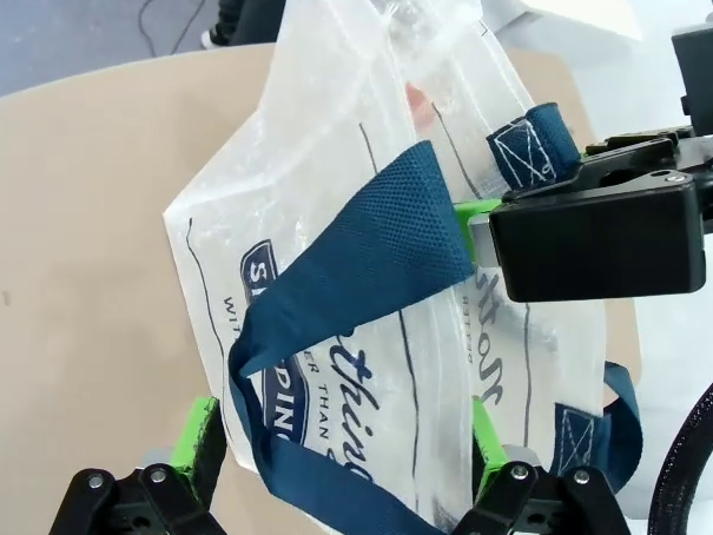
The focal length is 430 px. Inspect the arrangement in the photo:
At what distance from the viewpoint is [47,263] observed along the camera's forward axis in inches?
11.70

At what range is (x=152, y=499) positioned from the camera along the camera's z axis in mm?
77

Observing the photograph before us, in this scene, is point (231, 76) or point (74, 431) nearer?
point (74, 431)

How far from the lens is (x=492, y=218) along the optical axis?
0.409 feet

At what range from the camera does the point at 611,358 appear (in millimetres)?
589

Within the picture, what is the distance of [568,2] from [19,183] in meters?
0.924

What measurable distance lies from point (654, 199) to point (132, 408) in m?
0.374

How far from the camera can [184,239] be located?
1.050ft

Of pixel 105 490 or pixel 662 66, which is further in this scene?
pixel 662 66

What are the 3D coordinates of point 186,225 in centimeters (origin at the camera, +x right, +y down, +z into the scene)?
(-13.2, -3.3, 31.4)

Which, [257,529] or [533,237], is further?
[257,529]

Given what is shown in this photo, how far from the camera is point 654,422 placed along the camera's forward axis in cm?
110.6

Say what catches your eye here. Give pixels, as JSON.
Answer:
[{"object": "navy strap", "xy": [372, 257]}]

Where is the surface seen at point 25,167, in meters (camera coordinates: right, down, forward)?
(-0.295, -0.091, 0.293)

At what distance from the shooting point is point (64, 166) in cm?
30.9

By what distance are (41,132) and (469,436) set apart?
16.07 inches

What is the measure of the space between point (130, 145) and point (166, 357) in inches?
7.53

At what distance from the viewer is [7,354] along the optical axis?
0.272 metres
